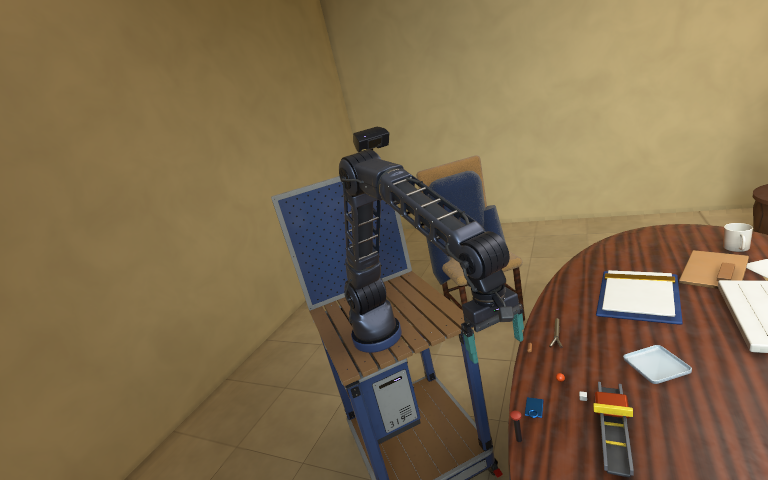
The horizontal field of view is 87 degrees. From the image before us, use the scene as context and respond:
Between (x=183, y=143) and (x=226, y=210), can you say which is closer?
(x=183, y=143)

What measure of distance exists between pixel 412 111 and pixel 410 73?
393mm

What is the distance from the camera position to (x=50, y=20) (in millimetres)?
2111

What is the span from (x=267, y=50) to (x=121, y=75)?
4.813 feet

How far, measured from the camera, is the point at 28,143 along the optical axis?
200.3cm

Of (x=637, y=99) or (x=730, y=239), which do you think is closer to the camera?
(x=730, y=239)

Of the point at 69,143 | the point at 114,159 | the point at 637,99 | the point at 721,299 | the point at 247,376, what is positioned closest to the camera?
the point at 721,299

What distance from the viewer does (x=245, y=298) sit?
3237mm

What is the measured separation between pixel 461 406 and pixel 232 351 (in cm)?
186.6

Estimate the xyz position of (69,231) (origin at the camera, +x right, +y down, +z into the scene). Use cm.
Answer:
(-167.6, -4.5, 214.7)

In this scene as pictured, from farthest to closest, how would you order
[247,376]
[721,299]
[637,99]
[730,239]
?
[637,99] → [247,376] → [730,239] → [721,299]

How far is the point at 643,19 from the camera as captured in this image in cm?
340.0

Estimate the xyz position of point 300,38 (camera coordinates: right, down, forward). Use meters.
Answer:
(-0.838, -2.022, 4.042)

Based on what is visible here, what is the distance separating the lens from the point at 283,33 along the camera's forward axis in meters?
3.808

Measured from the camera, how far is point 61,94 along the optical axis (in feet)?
7.026

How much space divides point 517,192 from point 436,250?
203.7cm

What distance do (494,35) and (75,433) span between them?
4387 millimetres

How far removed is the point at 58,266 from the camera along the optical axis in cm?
209.5

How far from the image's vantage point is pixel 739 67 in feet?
10.800

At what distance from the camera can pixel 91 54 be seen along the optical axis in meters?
2.283

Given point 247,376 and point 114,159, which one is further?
point 247,376

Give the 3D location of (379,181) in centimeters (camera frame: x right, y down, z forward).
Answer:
(-1.1, -14.7, 101.3)

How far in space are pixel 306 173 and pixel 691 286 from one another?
3.278 metres
